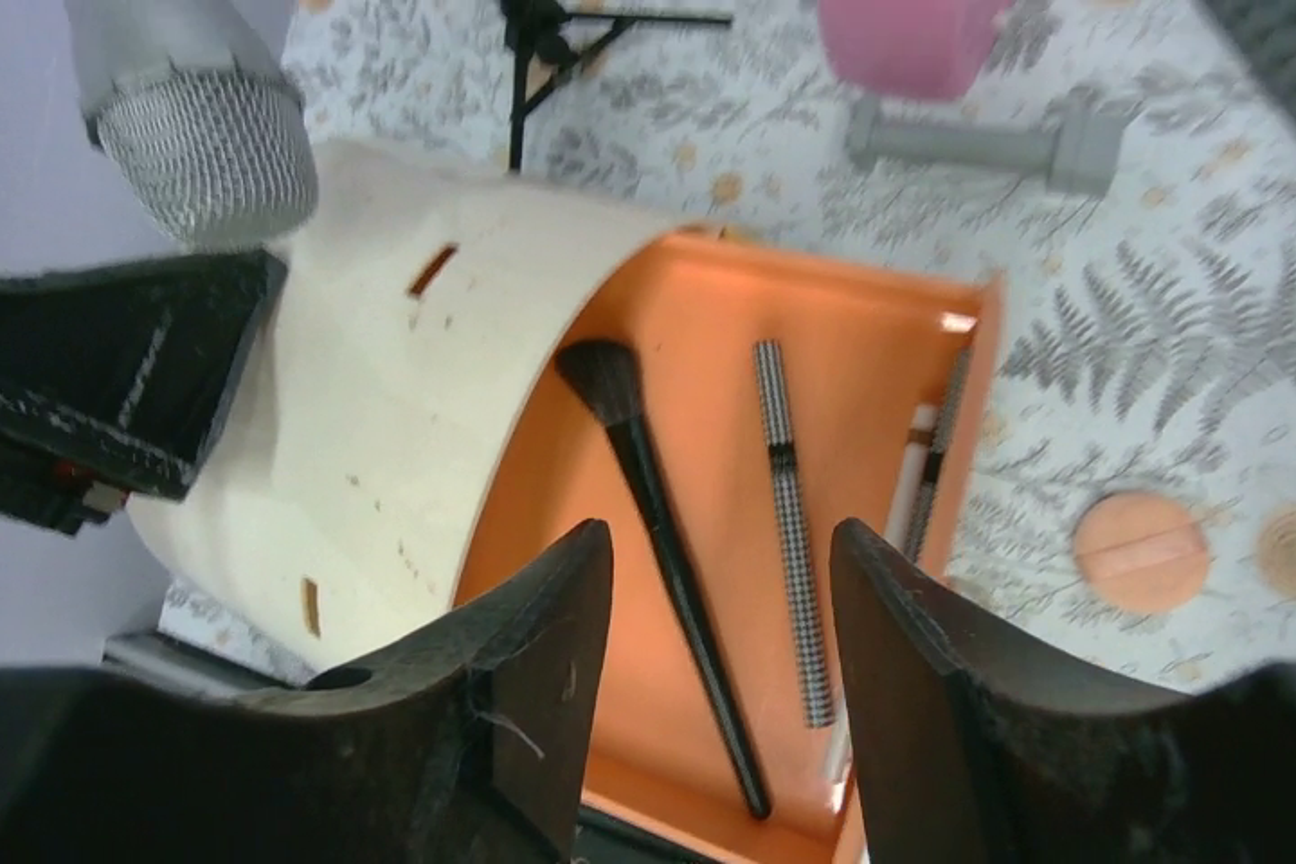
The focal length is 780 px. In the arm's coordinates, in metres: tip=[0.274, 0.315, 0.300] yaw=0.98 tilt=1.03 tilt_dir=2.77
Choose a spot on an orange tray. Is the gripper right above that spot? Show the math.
Orange tray: pixel (872, 328)
Where the gripper would land: (910, 534)
Offset right in the picture: about 0.011 m (as if seen from straight overhead; perspective puts the point's pixel left of the landing spot)
Offset up in the picture: about 0.069 m
Picture right, in the arm's axes = (cos(yaw), sin(yaw)) = (cos(0.98), sin(0.98)) = (0.557, 0.830)
Picture up, in the arm's axes = (-sin(yaw), cos(yaw)) = (-0.830, 0.557)
Move = offset right * picture right + offset up * picture up = 0.011 * (0.557, 0.830) + 0.069 * (-0.830, 0.557) = (-0.051, 0.048) m
New position = tip + move = (0.274, 0.315) + (-0.051, 0.048) = (0.223, 0.363) m
Length of the move = sqrt((-0.051)^2 + 0.048^2) = 0.070 m
Lined up (within 0.02 m)? 0.070 >= 0.02, so no
